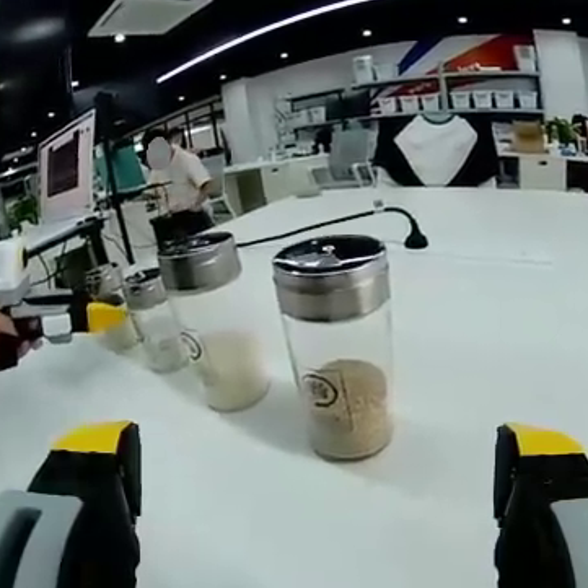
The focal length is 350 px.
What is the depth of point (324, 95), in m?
5.057
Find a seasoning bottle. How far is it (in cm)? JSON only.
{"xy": [329, 279], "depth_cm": 14.1}
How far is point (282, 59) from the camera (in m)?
5.039
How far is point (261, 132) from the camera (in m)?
5.709
